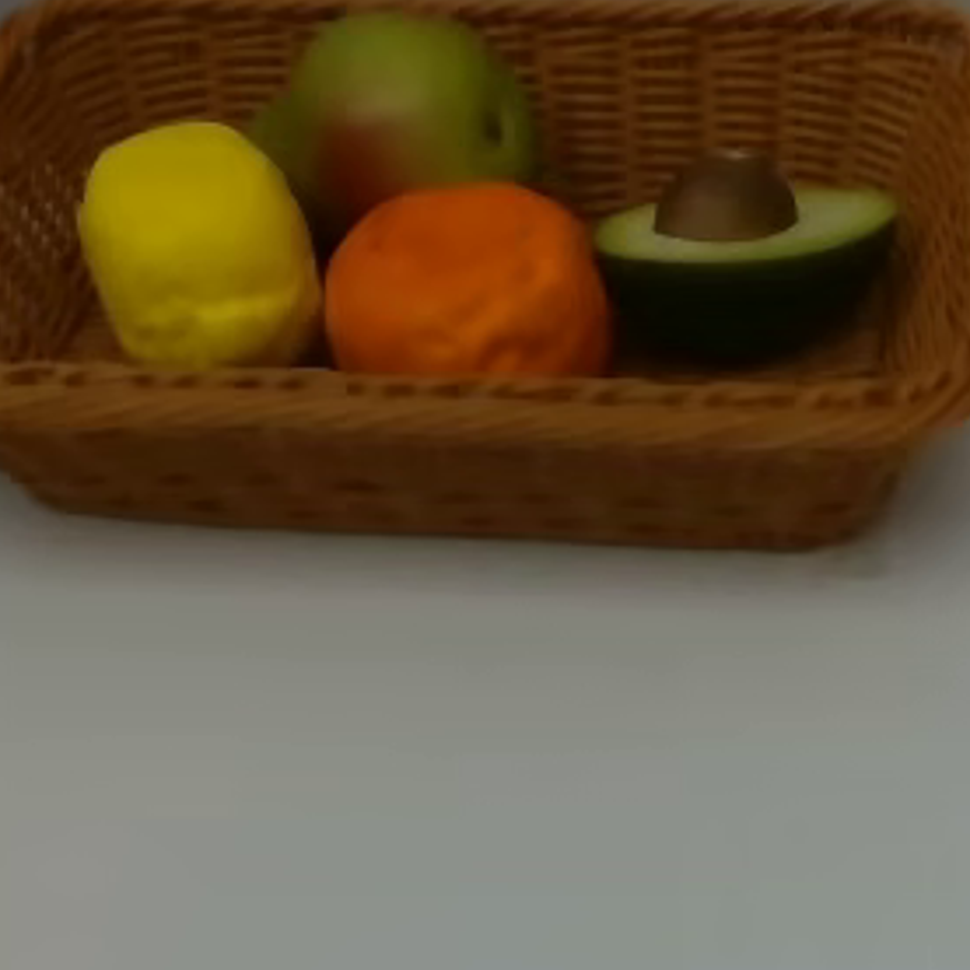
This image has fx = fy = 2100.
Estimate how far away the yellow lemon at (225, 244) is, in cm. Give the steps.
Real size ≈ 5.7 cm
Edges: (91, 271), (307, 228)
Size in the image = √((307 - 91)² + (271 - 228)²) = 220 px
Distance = focal length · real size / size in the image = 2100 · 5.7 / 220 = 54.4 cm
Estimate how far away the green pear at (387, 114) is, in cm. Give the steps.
Real size ≈ 7.0 cm
Edges: (271, 154), (510, 73)
Size in the image = √((510 - 271)² + (154 - 73)²) = 252 px
Distance = focal length · real size / size in the image = 2100 · 7.0 / 252 = 58.3 cm
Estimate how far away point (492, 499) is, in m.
0.546
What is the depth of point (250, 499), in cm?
55.6
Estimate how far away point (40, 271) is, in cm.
61.0
